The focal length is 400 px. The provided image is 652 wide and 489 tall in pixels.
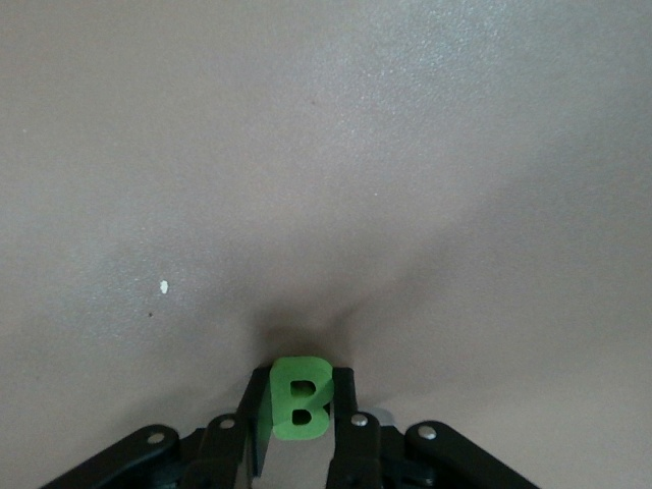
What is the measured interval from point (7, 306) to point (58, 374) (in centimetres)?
3.3

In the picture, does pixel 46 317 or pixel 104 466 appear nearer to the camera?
pixel 104 466

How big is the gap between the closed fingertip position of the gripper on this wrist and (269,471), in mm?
37

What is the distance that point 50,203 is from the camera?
147 mm

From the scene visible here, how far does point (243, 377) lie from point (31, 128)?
12.2 centimetres

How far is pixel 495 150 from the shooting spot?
0.14 m

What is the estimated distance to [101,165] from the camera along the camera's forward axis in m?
0.14

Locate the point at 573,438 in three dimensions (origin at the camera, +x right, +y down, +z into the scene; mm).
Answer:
(101, 79, 160)

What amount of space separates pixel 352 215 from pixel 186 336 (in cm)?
8.1

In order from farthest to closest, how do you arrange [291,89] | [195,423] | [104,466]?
[195,423]
[291,89]
[104,466]

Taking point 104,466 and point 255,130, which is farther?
point 255,130

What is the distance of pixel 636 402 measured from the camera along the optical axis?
15.8 cm

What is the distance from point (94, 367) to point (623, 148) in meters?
0.22

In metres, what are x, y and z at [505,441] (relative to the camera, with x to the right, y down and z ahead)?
(0.073, 0.081, 0.161)

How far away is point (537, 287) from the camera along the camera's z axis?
0.15 m

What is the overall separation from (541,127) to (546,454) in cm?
13.2

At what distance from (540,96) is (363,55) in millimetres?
65

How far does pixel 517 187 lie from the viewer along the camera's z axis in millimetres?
144

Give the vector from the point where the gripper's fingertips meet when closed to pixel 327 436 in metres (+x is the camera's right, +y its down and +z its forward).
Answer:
(0.010, 0.018, -0.003)

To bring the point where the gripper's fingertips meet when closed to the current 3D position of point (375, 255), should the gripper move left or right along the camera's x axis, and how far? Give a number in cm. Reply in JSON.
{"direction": "right", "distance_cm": 2.9}

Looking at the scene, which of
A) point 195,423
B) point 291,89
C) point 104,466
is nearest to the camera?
point 104,466

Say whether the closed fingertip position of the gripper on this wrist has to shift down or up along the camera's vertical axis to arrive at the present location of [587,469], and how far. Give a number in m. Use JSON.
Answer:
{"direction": "down", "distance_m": 0.033}

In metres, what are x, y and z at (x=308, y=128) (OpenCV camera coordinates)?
(-0.007, -0.042, 0.142)

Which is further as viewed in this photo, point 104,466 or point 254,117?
point 254,117

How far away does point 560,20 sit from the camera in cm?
13.5

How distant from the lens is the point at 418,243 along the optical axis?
0.15 metres

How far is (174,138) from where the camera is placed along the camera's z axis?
143 mm
